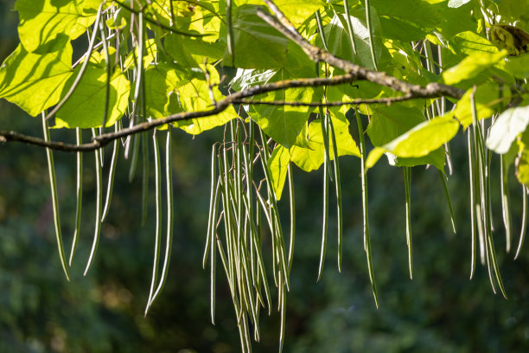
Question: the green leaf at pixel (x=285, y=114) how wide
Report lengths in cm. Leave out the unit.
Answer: 14.9

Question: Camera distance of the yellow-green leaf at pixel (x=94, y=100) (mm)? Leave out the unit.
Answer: 1754

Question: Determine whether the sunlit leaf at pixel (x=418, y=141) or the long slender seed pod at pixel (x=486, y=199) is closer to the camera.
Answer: sunlit leaf

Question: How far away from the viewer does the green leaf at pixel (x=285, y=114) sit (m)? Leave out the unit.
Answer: 1.752

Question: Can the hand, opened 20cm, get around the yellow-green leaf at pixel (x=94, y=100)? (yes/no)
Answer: yes

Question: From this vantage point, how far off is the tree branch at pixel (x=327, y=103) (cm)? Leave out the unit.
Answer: 141.0

